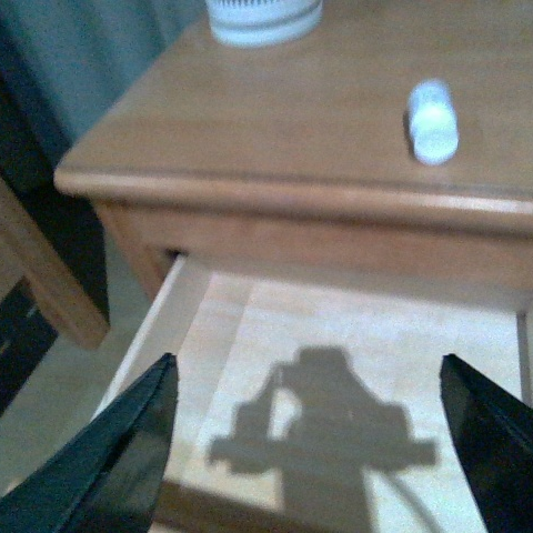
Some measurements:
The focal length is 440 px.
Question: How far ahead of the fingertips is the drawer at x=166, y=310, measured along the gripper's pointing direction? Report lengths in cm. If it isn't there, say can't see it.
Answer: 28.2

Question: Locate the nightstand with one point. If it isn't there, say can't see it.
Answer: x=282, y=122

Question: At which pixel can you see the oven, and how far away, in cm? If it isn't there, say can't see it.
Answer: can't see it

